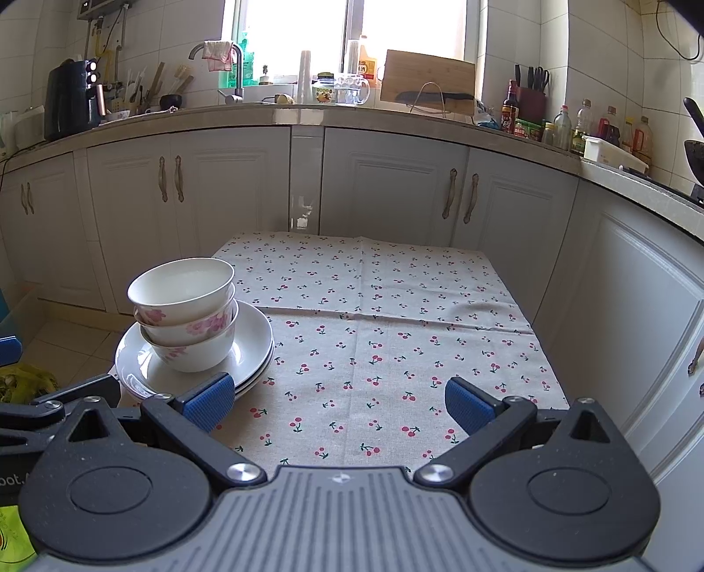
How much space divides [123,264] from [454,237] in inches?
45.32

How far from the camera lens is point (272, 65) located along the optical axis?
1.131 meters

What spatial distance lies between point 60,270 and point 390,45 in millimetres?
1753

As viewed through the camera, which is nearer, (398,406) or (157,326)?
(157,326)

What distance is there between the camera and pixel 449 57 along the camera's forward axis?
3.252 feet

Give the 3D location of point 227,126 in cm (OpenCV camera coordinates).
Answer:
(-31.0, -47.9, 77.2)

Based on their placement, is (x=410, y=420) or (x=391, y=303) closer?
(x=410, y=420)

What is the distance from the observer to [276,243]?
26.53 inches

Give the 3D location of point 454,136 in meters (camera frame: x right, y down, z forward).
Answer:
(0.285, -0.412, 0.714)

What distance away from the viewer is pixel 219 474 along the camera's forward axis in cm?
5.2

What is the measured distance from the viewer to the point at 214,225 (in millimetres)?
935

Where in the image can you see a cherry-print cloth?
[396,334]

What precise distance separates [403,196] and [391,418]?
0.687 m

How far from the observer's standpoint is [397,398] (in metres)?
0.340

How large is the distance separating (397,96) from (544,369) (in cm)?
108.4

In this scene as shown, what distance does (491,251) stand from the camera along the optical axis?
907 millimetres

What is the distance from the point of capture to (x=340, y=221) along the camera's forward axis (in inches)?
35.71
